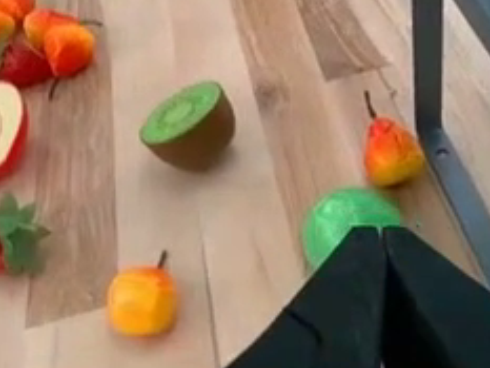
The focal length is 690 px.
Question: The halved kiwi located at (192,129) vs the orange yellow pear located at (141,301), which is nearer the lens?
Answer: the orange yellow pear

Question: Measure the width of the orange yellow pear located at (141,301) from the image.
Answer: approx. 1.2 inches

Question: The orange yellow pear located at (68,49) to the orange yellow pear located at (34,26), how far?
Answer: approx. 1.3 inches

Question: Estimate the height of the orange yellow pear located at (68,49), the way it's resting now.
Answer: approx. 1.0 inches

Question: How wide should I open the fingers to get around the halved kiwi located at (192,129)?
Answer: approx. 1.8 inches

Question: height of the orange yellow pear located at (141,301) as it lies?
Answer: approx. 1.0 inches

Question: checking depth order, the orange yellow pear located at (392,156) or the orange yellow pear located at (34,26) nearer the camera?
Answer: the orange yellow pear located at (392,156)

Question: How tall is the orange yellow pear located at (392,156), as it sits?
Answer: approx. 1.0 inches

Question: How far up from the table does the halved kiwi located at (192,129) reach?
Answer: approx. 1.6 inches

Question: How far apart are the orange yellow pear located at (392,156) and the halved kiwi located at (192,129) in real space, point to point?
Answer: approx. 4.0 inches

